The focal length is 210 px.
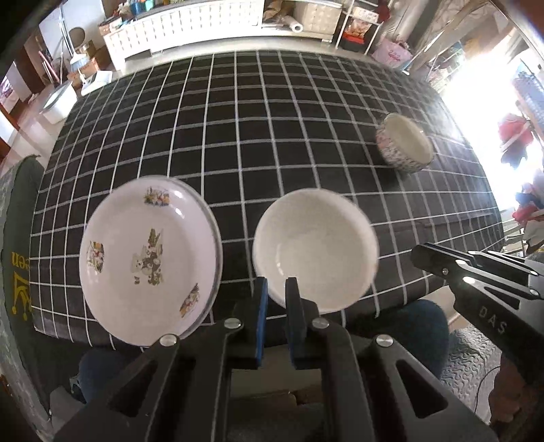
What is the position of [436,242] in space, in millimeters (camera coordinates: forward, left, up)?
(279, -278, -26)

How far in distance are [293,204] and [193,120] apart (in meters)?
0.235

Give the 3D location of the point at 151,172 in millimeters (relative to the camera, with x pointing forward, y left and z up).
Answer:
(256, 179, 80)

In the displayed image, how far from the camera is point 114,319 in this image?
168 millimetres

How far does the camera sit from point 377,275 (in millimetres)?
252

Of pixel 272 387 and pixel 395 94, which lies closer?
pixel 395 94

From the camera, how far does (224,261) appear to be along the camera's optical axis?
237 mm

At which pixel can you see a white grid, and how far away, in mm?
[237, 135], 287 mm

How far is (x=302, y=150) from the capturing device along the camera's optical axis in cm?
29.2

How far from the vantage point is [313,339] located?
71 mm

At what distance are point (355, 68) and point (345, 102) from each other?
0.186 m

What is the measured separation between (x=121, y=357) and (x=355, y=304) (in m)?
0.323

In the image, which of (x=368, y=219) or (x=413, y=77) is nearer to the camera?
(x=368, y=219)

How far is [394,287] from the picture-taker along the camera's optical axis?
0.250m

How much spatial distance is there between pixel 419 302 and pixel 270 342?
0.731ft

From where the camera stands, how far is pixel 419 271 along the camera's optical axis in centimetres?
25.9

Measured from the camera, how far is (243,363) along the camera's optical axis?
64mm

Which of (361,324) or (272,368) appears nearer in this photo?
(361,324)
